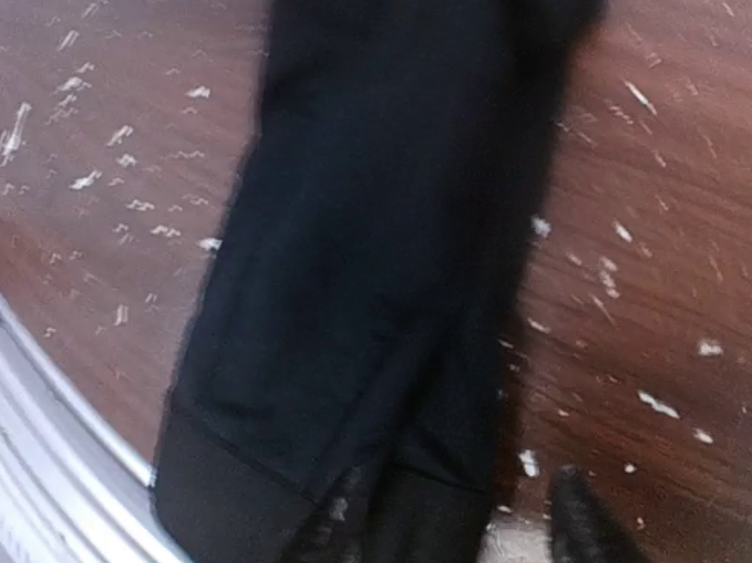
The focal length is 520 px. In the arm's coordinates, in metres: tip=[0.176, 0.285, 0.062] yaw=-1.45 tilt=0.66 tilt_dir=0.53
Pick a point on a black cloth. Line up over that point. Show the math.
Black cloth: pixel (330, 419)
Going straight down, the gripper lands at: (509, 433)
Gap right in the picture: about -0.048 m
Gap up in the picture: about 0.005 m
Picture right, in the arm's axes = (cos(yaw), sin(yaw)) = (cos(-1.45), sin(-1.45)) = (0.121, -0.993)
Picture up, in the arm's axes = (-sin(yaw), cos(yaw)) = (0.993, 0.121)
Move = gap right * picture right + gap up * picture up = -0.048 * (0.121, -0.993) + 0.005 * (0.993, 0.121) = (-0.001, 0.048) m
Goal = tip + move = (0.176, 0.285) + (-0.001, 0.048) = (0.175, 0.333) m
Length of the move = sqrt((-0.001)^2 + 0.048^2) = 0.048 m
Lined up before moving (within 0.02 m)? 0.048 >= 0.02, so no
